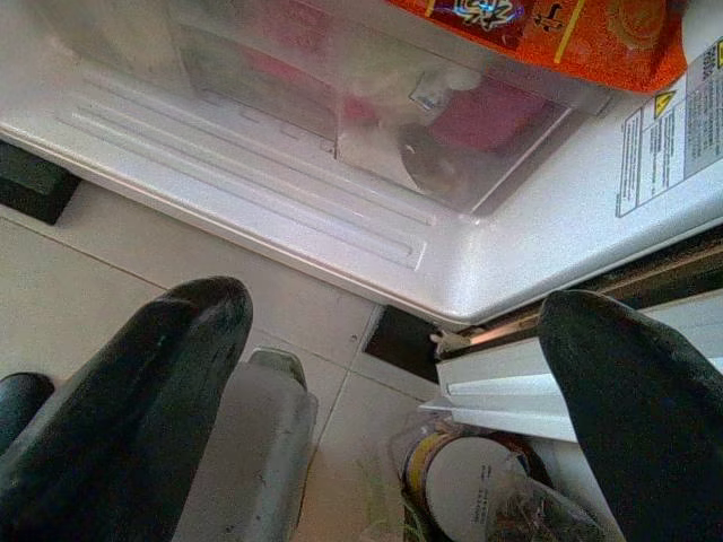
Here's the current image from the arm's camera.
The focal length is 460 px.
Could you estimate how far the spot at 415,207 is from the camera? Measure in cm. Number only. 50.5
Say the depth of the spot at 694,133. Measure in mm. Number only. 219
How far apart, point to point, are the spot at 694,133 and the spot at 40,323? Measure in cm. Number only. 65.6
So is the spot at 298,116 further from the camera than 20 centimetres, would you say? Yep.
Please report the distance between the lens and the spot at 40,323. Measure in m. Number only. 0.551
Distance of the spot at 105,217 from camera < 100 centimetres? Yep.
